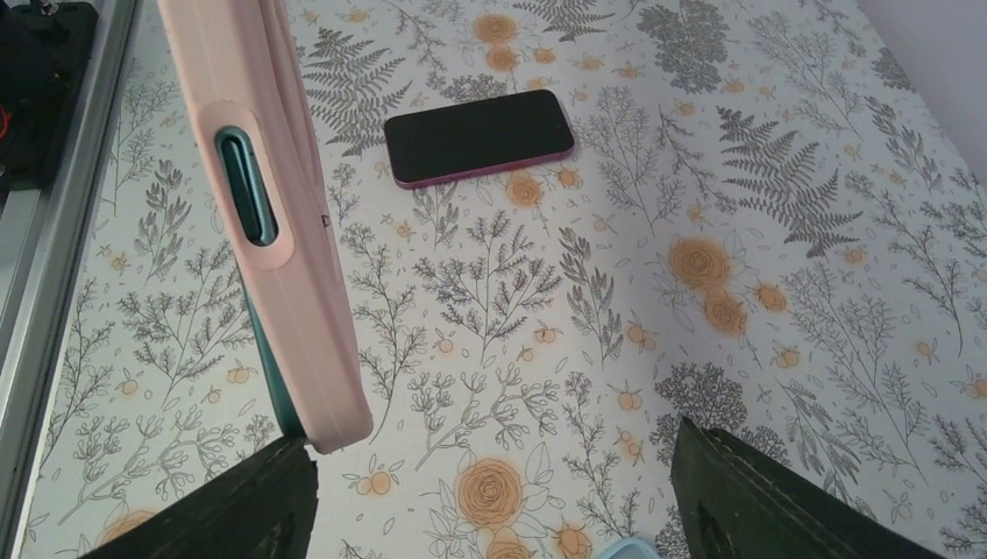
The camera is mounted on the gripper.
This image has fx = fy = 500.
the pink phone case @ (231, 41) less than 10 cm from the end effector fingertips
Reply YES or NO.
YES
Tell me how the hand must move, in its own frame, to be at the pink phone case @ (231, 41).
left by 4.3 cm; up by 7.3 cm; forward by 1.3 cm
